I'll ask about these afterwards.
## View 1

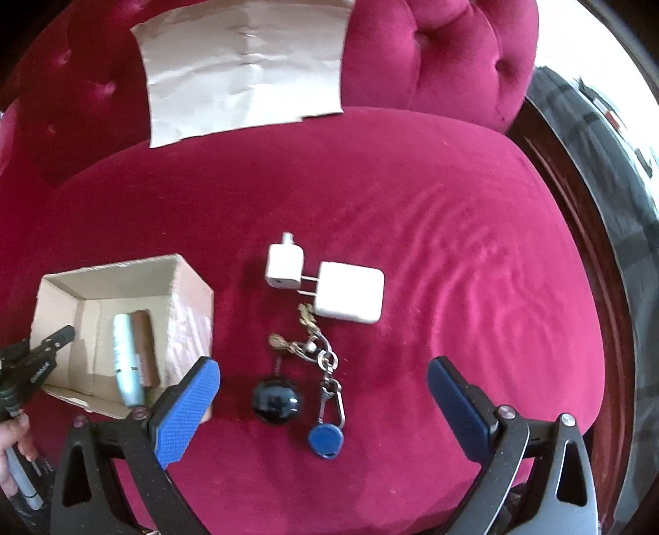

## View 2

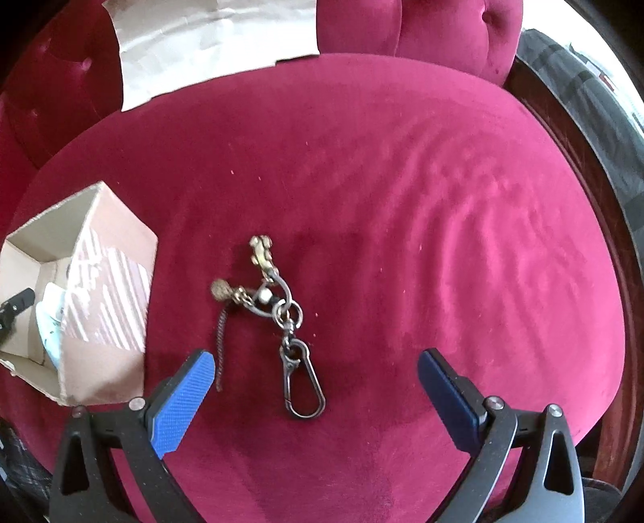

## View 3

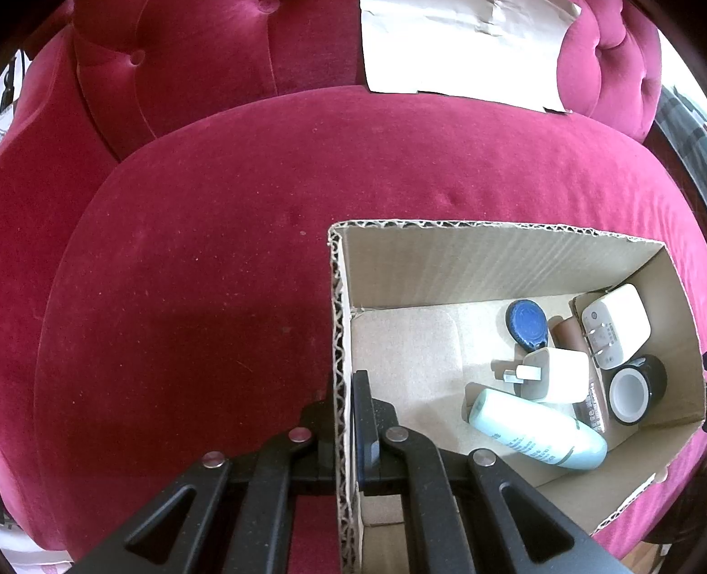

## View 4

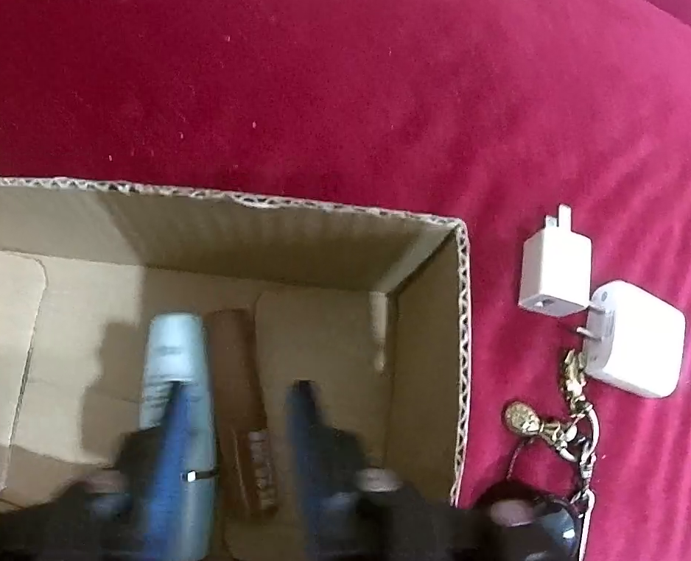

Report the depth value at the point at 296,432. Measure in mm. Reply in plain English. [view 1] It's roughly 178 millimetres from the lens.
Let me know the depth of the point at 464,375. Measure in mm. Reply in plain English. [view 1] About 201 millimetres.
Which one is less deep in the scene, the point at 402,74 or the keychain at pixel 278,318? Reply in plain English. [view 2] The keychain at pixel 278,318, it seems.
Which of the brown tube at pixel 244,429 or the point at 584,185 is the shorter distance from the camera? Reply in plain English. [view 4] Should be the brown tube at pixel 244,429.
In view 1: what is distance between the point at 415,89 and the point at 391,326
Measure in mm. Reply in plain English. Just about 398 millimetres.
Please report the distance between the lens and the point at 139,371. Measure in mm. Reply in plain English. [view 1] Approximately 163 millimetres.
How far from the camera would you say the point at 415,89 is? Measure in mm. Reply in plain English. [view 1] Roughly 319 millimetres from the viewpoint.
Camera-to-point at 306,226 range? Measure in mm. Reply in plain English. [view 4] I'd estimate 124 millimetres.
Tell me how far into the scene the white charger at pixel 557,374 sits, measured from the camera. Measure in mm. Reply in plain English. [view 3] 100 millimetres from the camera.
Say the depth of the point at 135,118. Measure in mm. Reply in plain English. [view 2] It's about 209 millimetres away.
